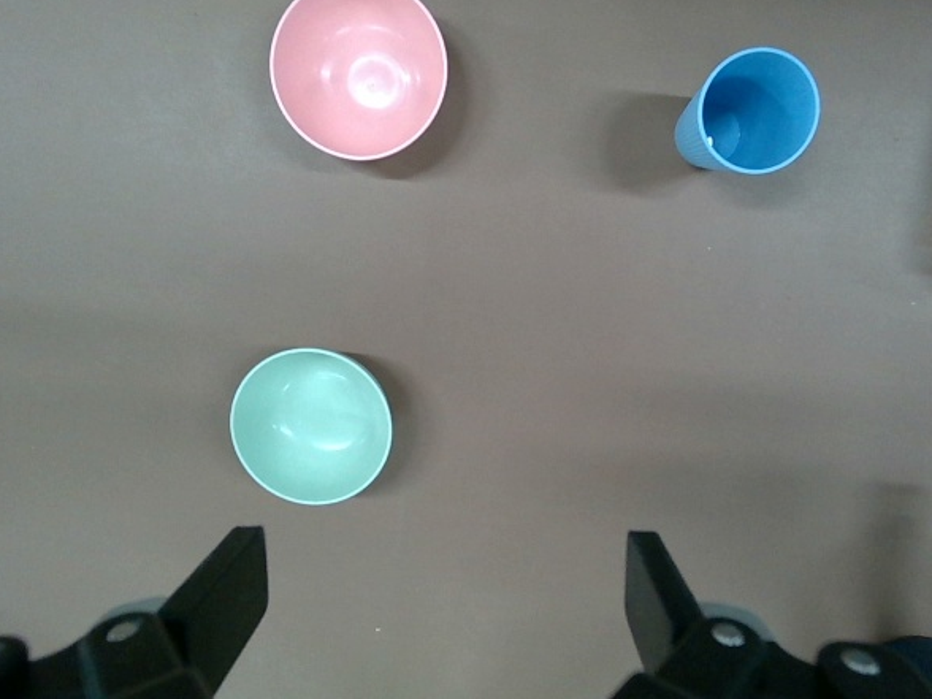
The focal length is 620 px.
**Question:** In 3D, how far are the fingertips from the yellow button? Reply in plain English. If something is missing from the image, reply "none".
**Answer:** none

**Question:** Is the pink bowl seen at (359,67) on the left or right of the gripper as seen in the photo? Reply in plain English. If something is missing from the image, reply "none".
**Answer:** Aligning the TCP with the pink bowl seen at (359,67) requires a shift to the left.

